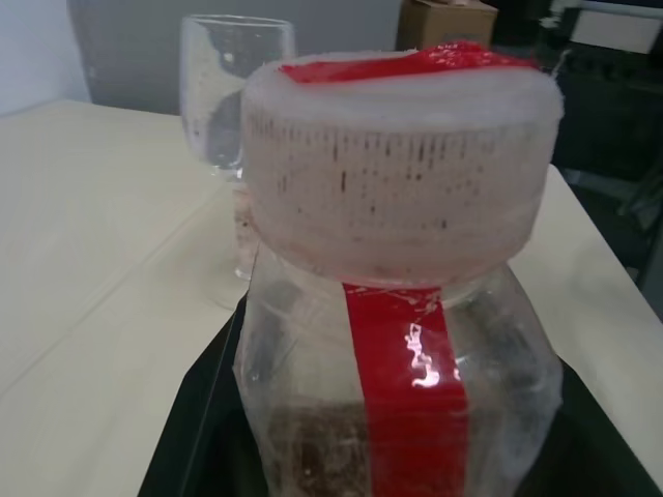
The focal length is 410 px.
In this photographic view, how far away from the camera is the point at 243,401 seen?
0.199ft

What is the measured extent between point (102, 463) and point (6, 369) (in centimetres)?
9.8

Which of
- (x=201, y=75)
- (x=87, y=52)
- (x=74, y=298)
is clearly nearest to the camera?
(x=201, y=75)

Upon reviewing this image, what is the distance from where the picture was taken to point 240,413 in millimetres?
58

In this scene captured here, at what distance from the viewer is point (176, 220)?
0.398 m

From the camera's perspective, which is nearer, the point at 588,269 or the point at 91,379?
the point at 91,379

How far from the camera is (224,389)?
2.42 inches

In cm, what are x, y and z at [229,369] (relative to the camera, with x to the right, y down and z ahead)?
(-1.6, 1.9, 6.4)

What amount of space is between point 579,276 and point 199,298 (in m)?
0.321

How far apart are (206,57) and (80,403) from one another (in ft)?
0.651

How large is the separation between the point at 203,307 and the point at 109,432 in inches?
4.06

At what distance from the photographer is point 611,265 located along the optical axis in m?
0.378

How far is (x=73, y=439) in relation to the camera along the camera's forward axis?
20.6 cm

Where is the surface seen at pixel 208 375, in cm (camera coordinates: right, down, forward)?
(-2.0, 2.0, 6.5)

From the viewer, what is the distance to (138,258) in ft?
1.127

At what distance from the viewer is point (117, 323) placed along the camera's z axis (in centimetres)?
27.7

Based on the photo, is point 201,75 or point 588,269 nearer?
point 201,75
